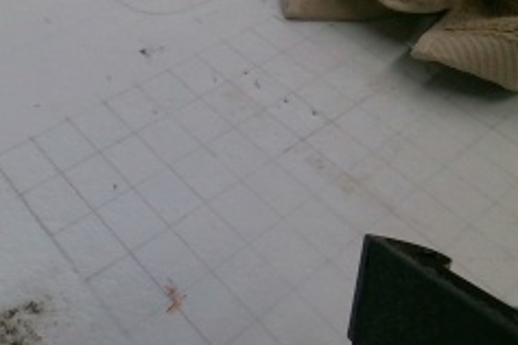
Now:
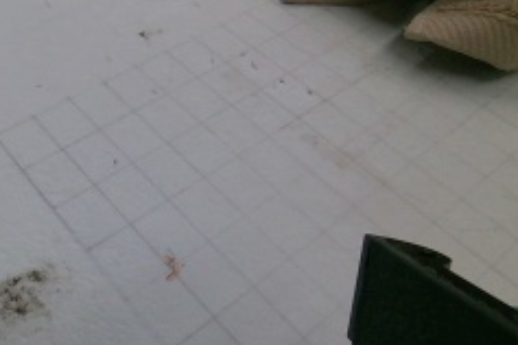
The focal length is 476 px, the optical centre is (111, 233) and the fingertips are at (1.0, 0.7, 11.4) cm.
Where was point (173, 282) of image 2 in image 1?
[174, 315]
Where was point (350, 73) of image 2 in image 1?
[356, 92]
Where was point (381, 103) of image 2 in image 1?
[387, 124]
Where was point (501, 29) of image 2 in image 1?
[511, 49]
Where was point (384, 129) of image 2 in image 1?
[390, 152]
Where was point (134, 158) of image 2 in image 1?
[134, 182]
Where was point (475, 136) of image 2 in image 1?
[484, 159]
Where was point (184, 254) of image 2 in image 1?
[185, 285]
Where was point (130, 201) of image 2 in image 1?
[130, 229]
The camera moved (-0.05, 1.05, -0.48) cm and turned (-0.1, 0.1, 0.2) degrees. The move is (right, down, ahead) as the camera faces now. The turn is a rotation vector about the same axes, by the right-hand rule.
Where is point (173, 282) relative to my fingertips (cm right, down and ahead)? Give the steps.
Match in image 1: (174, 315)
Lens distortion: small
Without the rotation = (174, 315) rotated by (0.1, -0.1, -0.2) degrees = (173, 314)
Shift in y = 314 - 282 = 32 px
Pixels from centre = 314 - 233 = 81 px
Depth = (focal length * move down - pixels from centre * move ahead) / shift = (476 * 1.05 - 81 * (-0.48)) / 32 = (499.8 - (-38.88)) / 32 = 538.68 / 32 = 16.8 cm
Right of the camera = (x - centre x) * depth / focal length = (173 - 111) * 16.8 / 476 = 2.2 cm
Down from the camera = (y - centre y) * depth / focal length = (282 - 233) * 16.8 / 476 = 1.7 cm
Offset = (right, down, depth) - fingertips = (2.2, 1.7, 16.8) - (1.0, 0.7, 11.4) = (1.2, 1.0, 5.4) cm
Is that point where the fingertips would close? no
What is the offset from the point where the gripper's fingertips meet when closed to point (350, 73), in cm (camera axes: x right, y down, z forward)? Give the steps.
Match in image 1: (356, 92)
Lens distortion: small, but the point shifts too little to triangulate reliably
Depth by eye: about 23.4 cm
Right of the camera = (x - centre x) * depth / focal length = (350 - 111) * 23.4 / 476 = 11.7 cm
Down from the camera = (y - centre y) * depth / focal length = (73 - 233) * 23.4 / 476 = -7.9 cm
Offset = (right, down, depth) - fingertips = (11.7, -7.9, 23.4) - (1.0, 0.7, 11.4) = (10.7, -8.6, 12.0) cm
Is that point where the fingertips would close? no
